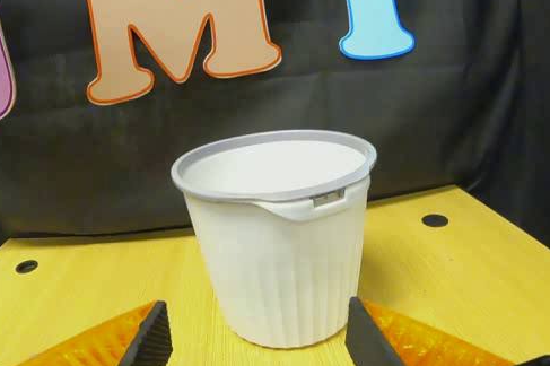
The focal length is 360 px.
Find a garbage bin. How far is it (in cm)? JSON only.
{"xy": [278, 246], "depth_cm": 32.2}
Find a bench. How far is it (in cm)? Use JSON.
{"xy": [492, 292], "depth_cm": 41.0}
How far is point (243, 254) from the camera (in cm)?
33.7
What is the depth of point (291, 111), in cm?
66.9
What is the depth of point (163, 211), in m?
0.713
